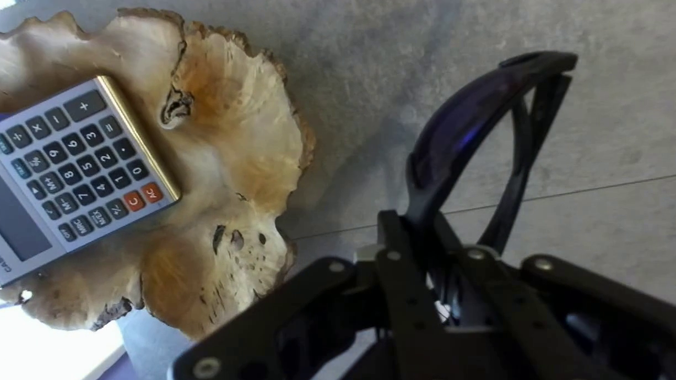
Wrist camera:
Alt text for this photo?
A black robotic gripper holds dark glasses beside a calculator resting on a wavy-edged wooden dish.

I'm wondering how far the point at (x=617, y=243) is from the wooden plate at (x=247, y=132).
25.9 centimeters or so.

Find the difference in distance from the camera, the point at (x=69, y=321) versus the wooden plate at (x=247, y=132).
8.2 centimeters, approximately.

Which object, the point at (x=580, y=255) or the point at (x=444, y=175), has more distance to the camera?
The farther one is the point at (x=580, y=255).

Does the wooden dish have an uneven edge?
Yes, its edge is wavy and irregular.

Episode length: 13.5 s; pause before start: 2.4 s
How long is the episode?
13.5 s

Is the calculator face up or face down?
Face up

Check whether the distance from the camera to the point at (x=617, y=243) is below 64 centimeters. Write 1 for yes and 0 for no.
1

